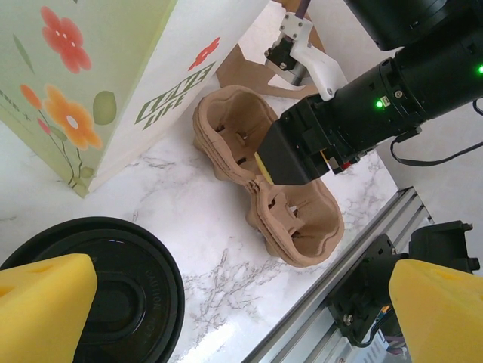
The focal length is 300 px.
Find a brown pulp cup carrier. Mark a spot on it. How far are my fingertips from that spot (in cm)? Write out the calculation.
Where the fingertips would meet: pixel (243, 272), depth: about 9.5 cm
Brown pulp cup carrier: pixel (299, 221), depth: about 36.8 cm
Forward = object depth - fingertip depth = 36.8 - 9.5 = 27.3 cm
Right of the fingertips: about 7.2 cm
Down from the fingertips: about 2.1 cm
Total distance = sqrt(forward^2 + right^2 + down^2) = sqrt(27.3^2 + 7.2^2 + 2.1^2) = 28.3 cm
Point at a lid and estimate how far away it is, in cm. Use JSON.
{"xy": [134, 319], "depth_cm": 13.6}
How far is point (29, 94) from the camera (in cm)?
18.5
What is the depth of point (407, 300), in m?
0.086
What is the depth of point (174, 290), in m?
0.152
